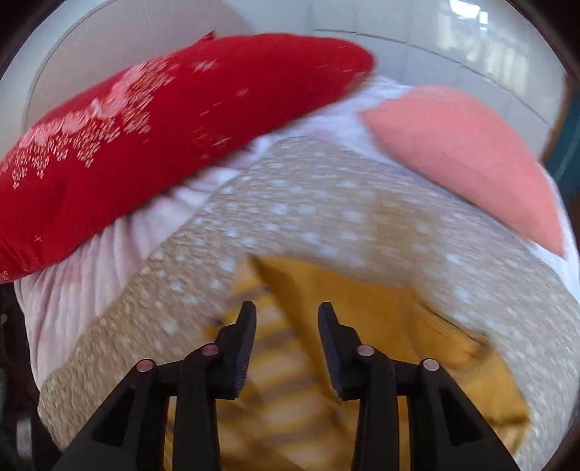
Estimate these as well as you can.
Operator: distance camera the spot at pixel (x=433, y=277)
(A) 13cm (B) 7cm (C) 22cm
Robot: (C) 22cm
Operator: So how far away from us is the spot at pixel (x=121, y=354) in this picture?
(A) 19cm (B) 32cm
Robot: (A) 19cm
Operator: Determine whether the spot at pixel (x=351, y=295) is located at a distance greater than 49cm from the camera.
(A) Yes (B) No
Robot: (B) No
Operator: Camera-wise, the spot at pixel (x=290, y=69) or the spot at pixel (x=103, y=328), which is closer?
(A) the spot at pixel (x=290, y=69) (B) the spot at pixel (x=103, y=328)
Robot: (B) the spot at pixel (x=103, y=328)
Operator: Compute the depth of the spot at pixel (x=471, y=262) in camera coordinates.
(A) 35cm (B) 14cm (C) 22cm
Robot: (C) 22cm
